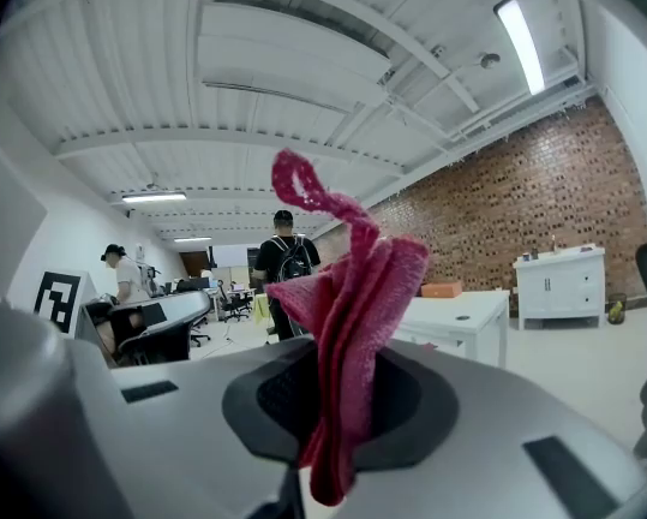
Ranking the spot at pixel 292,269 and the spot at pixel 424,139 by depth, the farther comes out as the spot at pixel 424,139.
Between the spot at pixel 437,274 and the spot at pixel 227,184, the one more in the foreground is the spot at pixel 437,274.
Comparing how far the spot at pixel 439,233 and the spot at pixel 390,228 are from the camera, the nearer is the spot at pixel 439,233.
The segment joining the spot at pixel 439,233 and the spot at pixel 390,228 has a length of 1.16 m.
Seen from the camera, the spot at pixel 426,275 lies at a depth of 2.95 m.
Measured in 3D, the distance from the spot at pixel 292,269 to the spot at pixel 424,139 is 2.80 m.
